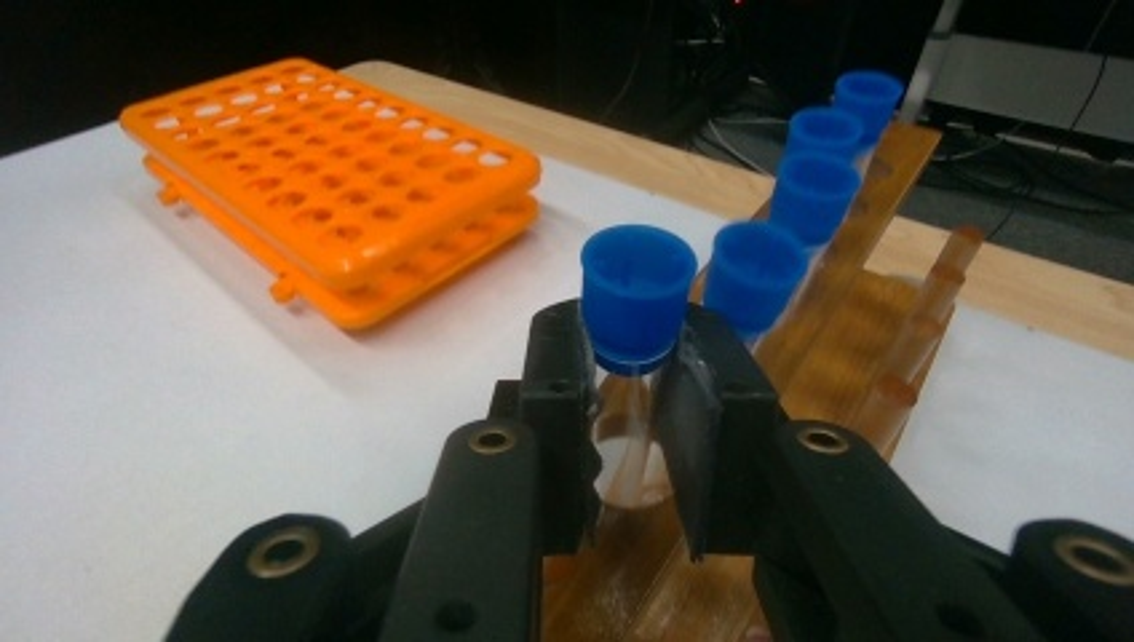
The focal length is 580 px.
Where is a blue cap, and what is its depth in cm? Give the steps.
Pixel: (640, 260)
Opposite edges: (639, 226), (639, 373)
Apparent size = 373 - 226 = 147 px
Actual size ≈ 1.9 cm
Depth = focal length * actual size / apparent size = 580 * 1.9 / 147 = 7.5 cm
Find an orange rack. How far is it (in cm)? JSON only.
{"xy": [359, 191], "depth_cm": 27.2}
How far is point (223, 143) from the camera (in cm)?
31.1
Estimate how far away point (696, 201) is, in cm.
38.7
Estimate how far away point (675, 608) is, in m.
0.162
